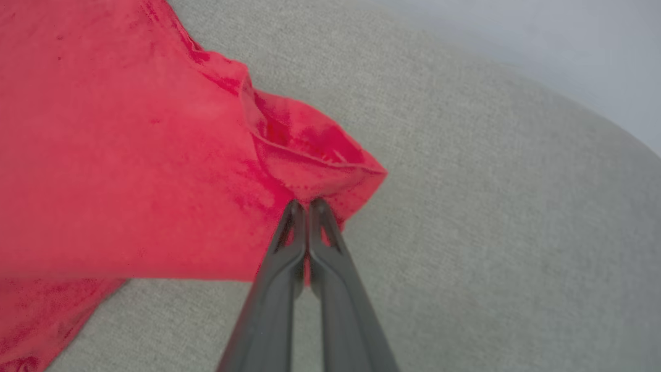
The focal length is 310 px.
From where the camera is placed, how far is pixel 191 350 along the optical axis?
16.3cm

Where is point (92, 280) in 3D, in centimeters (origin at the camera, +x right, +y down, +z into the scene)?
(-13.7, 5.4, 15.8)

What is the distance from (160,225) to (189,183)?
0.097ft

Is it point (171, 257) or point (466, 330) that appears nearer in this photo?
point (171, 257)

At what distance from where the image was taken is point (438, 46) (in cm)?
26.9

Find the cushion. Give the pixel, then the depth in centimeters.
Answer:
(496, 217), 23.0 centimeters

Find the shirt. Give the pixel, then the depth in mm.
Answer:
[64, 125], 169 mm

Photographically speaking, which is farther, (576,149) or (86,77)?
(576,149)

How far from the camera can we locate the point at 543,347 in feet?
0.702

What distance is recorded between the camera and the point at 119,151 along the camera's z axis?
17.2cm

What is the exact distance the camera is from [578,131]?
0.281m

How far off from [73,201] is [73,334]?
0.075 m

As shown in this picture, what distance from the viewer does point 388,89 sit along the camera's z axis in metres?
0.238

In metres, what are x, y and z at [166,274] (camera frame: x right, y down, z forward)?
(-0.095, 0.051, 0.166)

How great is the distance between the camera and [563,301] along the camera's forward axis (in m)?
0.227

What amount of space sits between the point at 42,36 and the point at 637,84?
0.597 metres

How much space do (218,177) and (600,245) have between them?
0.297 m

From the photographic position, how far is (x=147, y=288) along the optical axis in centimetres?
16.5

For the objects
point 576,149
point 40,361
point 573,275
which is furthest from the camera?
point 576,149
